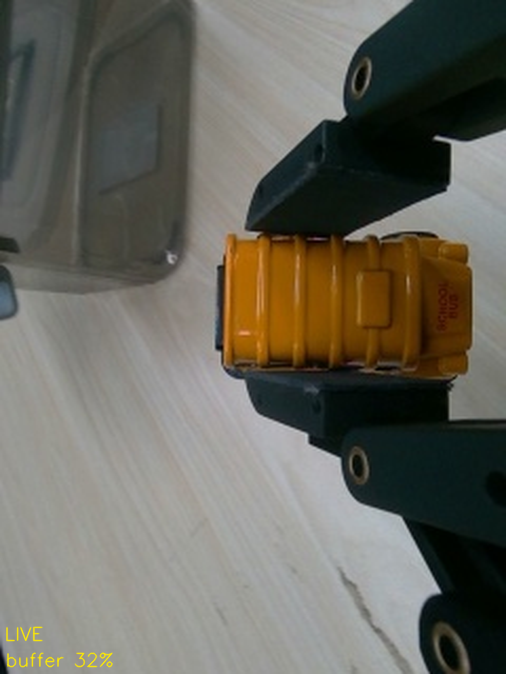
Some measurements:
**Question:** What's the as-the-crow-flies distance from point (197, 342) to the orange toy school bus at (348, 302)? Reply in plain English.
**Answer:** Around 186 millimetres, point to point.

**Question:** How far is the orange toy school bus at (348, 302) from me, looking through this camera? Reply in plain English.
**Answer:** The depth is 96 millimetres.

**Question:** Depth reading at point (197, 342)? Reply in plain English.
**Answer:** That's 273 millimetres.

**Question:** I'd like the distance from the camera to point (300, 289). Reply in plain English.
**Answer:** 97 millimetres from the camera.

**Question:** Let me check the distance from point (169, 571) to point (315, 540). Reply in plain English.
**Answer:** Approximately 107 millimetres.

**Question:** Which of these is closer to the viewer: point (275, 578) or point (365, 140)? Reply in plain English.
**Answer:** Looks like point (365, 140).

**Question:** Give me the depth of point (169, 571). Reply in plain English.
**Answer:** Roughly 273 millimetres from the viewpoint.

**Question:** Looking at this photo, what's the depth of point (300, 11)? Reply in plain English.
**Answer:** Close to 245 millimetres.

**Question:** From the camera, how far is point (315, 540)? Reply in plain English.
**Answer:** Roughly 217 millimetres.

